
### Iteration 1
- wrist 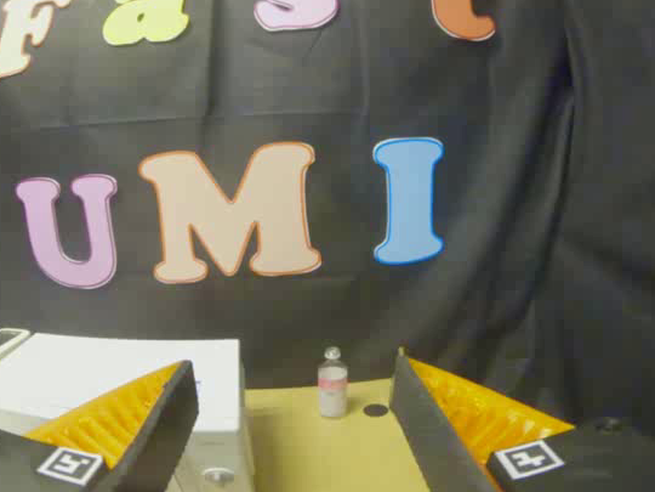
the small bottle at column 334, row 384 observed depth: 78.1 cm.
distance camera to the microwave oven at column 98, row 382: 50.2 cm.

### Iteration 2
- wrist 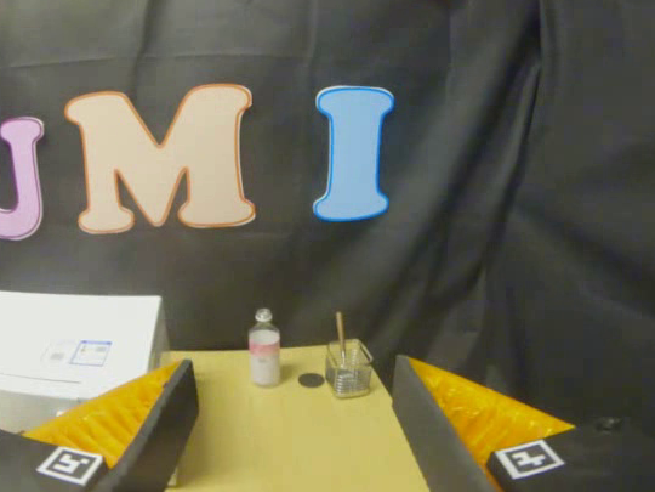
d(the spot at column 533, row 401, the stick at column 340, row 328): 55.3 cm.

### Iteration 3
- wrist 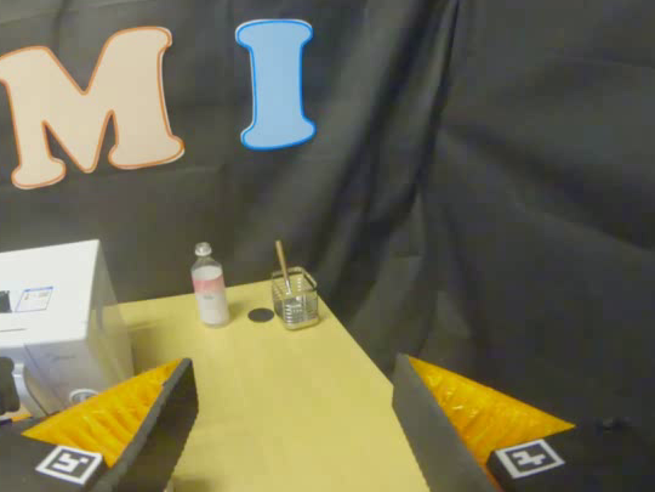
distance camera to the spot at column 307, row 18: 67.4 cm.
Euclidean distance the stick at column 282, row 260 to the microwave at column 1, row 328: 56.3 cm.
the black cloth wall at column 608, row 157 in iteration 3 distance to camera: 54.1 cm.

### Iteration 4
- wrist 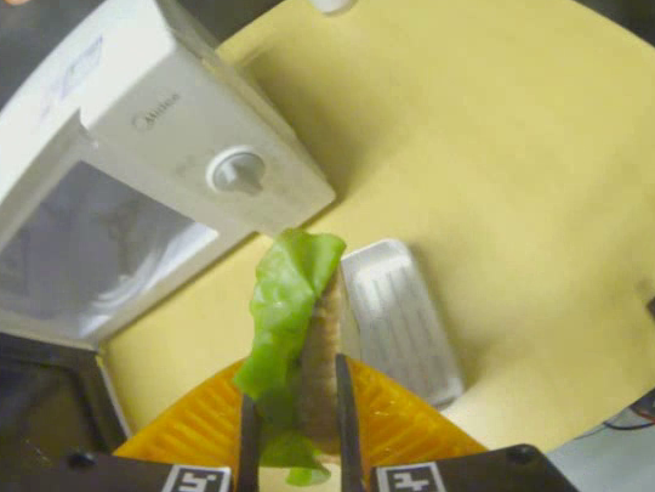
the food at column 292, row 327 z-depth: 13.2 cm.
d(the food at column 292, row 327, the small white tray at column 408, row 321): 21.2 cm.

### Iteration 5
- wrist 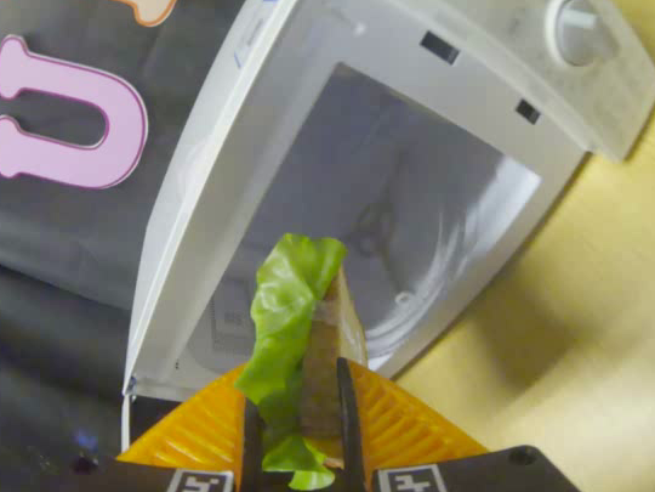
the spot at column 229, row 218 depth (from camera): 18.8 cm.
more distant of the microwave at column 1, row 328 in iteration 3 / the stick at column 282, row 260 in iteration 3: The stick.
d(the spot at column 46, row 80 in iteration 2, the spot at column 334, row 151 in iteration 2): 63.2 cm.

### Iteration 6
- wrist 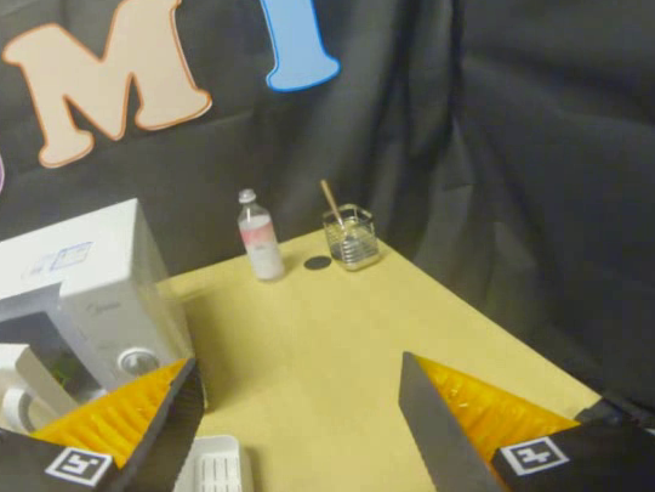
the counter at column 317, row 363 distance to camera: 52.9 cm.
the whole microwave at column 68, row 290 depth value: 31.9 cm.
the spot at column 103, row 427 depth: 8.9 cm.
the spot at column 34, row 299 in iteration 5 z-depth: 68.9 cm.
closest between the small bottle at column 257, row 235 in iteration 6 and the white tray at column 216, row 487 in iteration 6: The white tray.
